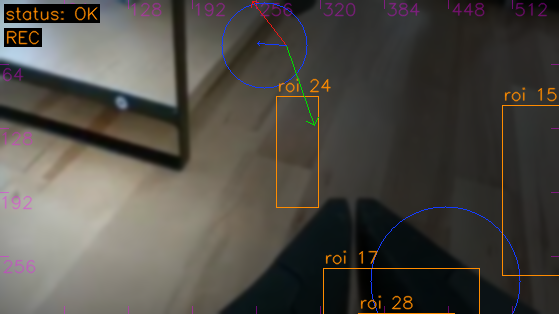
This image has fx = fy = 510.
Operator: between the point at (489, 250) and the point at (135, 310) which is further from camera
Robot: The point at (489, 250)
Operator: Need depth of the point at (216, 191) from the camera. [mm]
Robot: Roughly 294 mm
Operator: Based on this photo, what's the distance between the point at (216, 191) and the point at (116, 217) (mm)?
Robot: Roughly 55 mm
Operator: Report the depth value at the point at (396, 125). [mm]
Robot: Roughly 359 mm
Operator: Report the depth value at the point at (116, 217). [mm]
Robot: Roughly 273 mm
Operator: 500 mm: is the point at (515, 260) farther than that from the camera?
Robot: Nope
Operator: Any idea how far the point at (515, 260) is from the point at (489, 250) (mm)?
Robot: Roughly 15 mm
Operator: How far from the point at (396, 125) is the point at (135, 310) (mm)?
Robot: Roughly 215 mm
